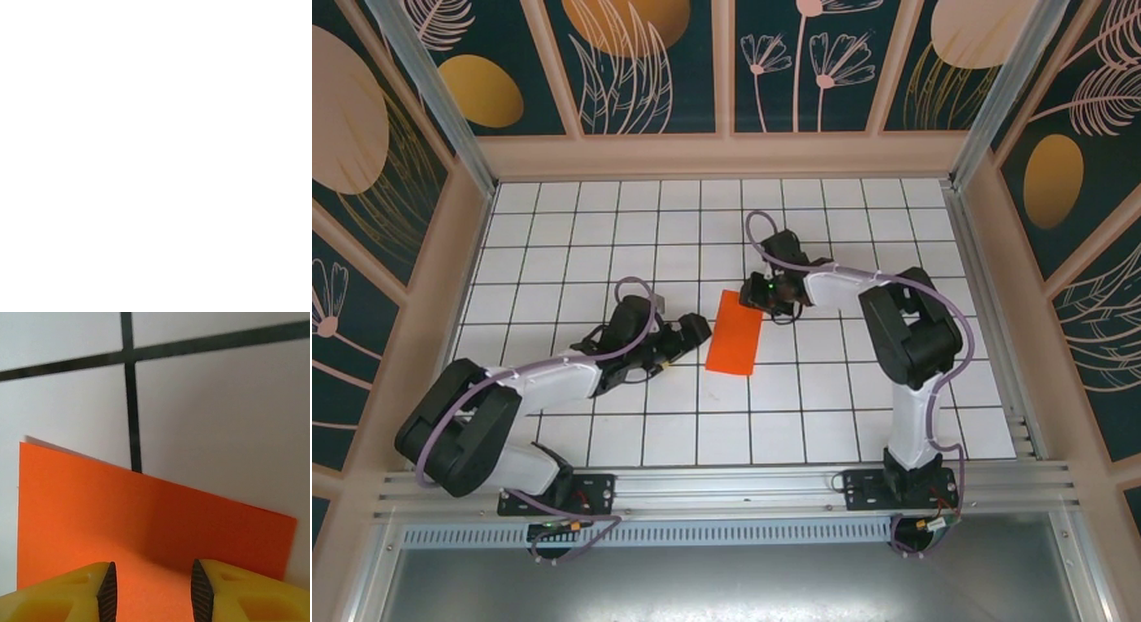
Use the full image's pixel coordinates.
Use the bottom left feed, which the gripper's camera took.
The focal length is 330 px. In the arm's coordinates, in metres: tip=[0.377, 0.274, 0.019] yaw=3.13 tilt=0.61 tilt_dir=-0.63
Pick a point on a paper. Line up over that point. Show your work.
Paper: pixel (132, 512)
Spot straight below the gripper: (166, 567)
Gap right in the image: about -0.011 m
Gap up in the image: about 0.016 m
Image right, in the arm's axes = (cos(yaw), sin(yaw)) = (cos(3.13), sin(3.13)) = (-1.000, 0.012)
Image up, in the arm's axes = (-sin(yaw), cos(yaw)) = (-0.012, -1.000)
Move = gap right * image right + gap up * image up = -0.011 * (-1.000, 0.012) + 0.016 * (-0.012, -1.000) = (0.011, -0.016) m
Goal = tip + move = (0.377, 0.274) + (0.011, -0.016) = (0.388, 0.258) m
Distance to move = sqrt(0.011^2 + (-0.016)^2) = 0.019 m
Lined up before moving (within 0.02 m)? 0.019 < 0.02, so yes
